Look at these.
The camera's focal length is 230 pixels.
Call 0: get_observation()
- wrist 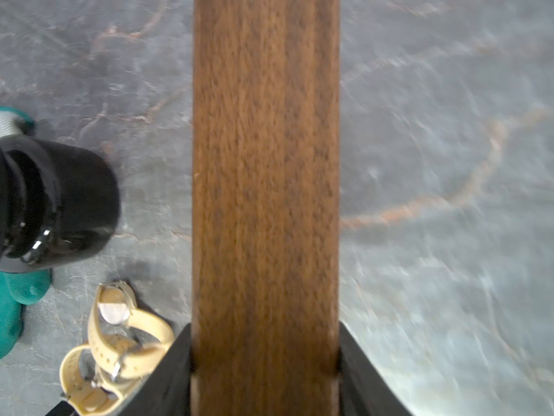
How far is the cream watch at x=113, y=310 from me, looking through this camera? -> About 7 in.
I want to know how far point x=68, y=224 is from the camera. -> About 6 in.
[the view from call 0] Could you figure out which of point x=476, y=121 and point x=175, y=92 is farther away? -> Point x=175, y=92.
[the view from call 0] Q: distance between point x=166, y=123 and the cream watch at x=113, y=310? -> About 6 in.
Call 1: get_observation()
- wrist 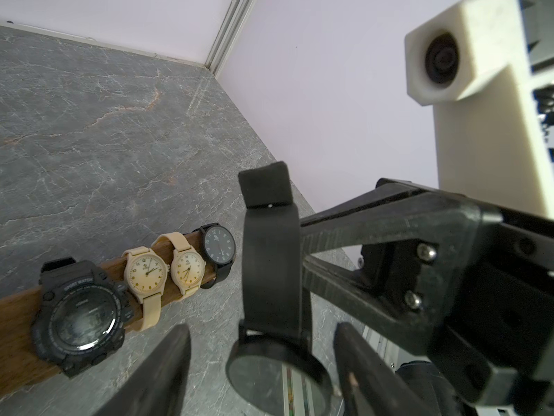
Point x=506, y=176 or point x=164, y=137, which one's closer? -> Point x=506, y=176.
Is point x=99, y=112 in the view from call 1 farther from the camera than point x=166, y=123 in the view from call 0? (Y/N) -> Y.
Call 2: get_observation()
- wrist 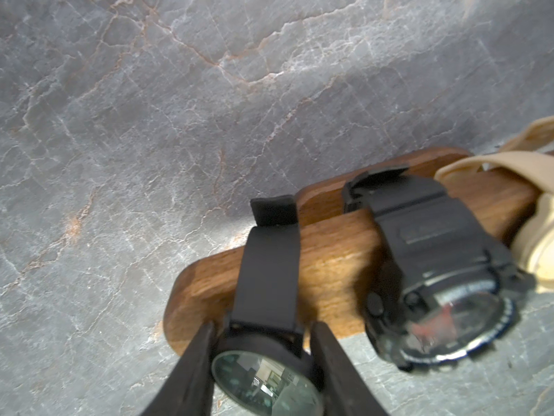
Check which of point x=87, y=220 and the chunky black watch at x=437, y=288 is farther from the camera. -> Point x=87, y=220.
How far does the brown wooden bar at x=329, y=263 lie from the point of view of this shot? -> About 3 in.
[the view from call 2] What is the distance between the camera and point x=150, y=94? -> About 6 in.
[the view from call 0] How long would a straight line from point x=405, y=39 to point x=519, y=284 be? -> About 6 in.
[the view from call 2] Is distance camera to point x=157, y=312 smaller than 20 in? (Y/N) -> Y.
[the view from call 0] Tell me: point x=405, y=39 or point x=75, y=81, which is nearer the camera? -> Point x=405, y=39.
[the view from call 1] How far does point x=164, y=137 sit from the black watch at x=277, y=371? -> About 16 in.
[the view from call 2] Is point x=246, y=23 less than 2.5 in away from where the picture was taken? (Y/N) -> N.
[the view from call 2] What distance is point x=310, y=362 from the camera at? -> About 3 in.
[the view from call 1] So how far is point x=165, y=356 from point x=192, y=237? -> About 7 in.
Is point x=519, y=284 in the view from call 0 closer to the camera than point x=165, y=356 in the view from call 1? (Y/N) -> N.
